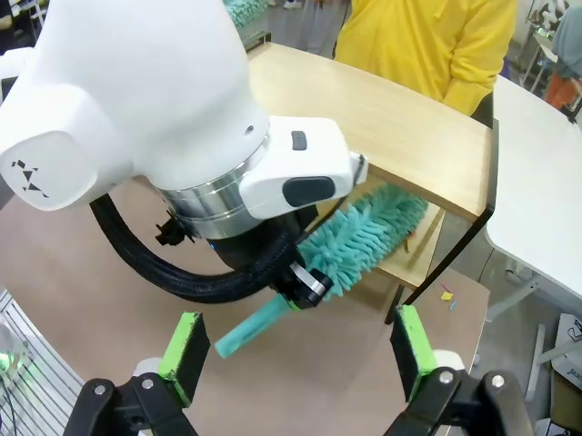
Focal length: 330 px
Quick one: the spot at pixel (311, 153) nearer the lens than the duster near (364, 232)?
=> yes
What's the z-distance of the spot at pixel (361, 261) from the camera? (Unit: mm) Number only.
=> 401
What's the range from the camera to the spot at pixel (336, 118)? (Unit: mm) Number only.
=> 386
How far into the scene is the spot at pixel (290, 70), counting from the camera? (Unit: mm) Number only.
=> 449
